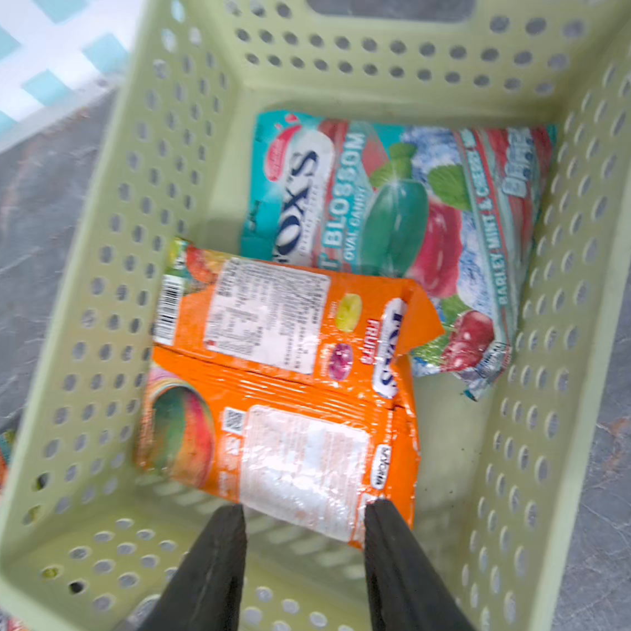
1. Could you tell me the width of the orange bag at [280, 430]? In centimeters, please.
14.7 cm
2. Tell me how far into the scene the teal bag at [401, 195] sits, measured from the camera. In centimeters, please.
19.3 cm
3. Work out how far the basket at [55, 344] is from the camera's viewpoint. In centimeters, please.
16.9 cm
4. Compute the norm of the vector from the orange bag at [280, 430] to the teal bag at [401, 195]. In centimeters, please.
13.0 cm
